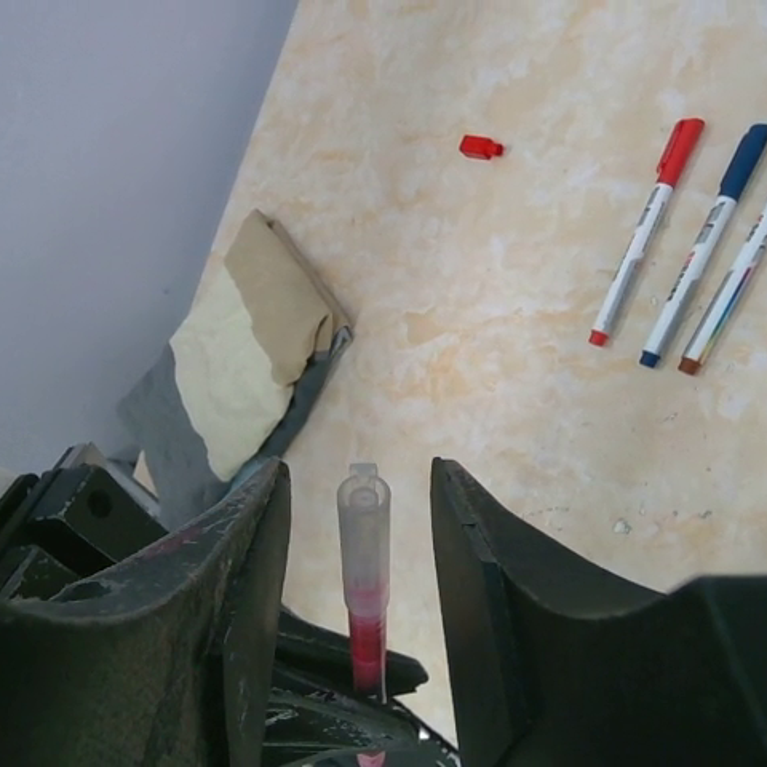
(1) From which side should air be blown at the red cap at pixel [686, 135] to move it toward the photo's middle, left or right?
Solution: right
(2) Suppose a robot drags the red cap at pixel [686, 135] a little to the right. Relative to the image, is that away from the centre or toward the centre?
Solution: away from the centre
